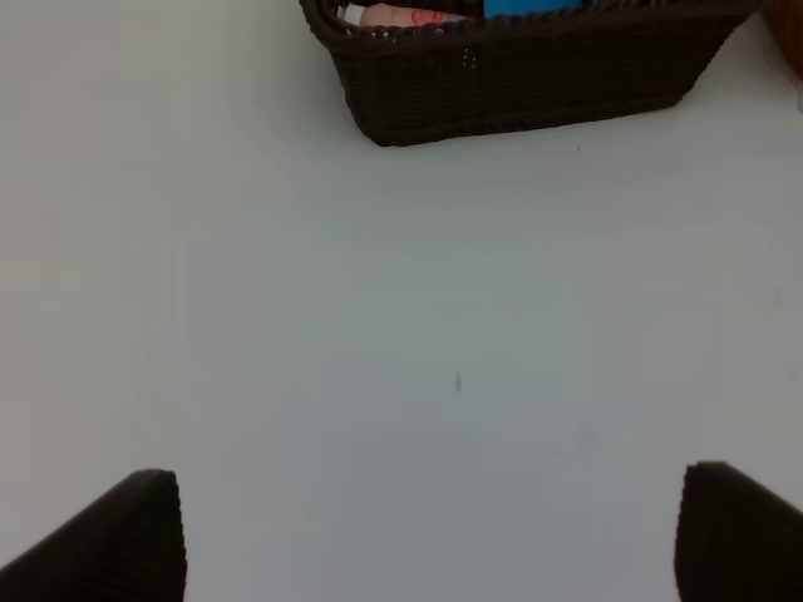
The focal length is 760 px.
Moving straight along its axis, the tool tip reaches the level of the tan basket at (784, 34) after 359 mm.
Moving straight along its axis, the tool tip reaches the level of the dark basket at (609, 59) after 276 mm.
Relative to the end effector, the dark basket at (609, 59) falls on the right.
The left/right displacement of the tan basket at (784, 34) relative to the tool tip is 213 mm right.
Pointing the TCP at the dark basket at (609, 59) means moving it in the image up.
